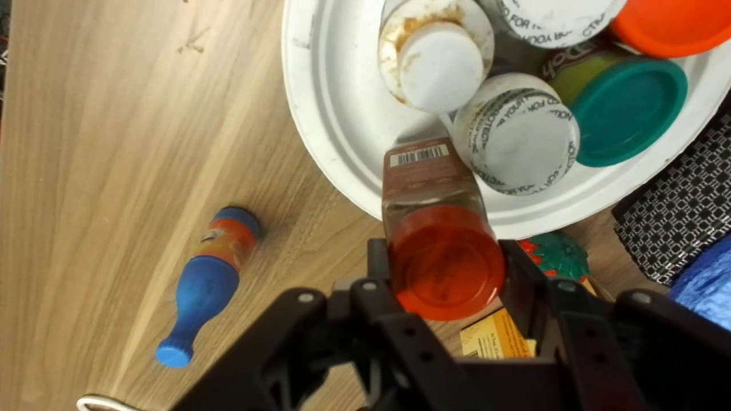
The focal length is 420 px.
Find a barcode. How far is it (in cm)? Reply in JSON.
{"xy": [430, 153], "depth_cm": 20.5}
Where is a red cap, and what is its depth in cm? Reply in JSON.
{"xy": [448, 260], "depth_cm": 15.4}
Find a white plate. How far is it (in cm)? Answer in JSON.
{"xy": [351, 120], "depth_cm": 23.9}
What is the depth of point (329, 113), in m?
0.229
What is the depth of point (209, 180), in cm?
27.8
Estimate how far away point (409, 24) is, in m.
0.140
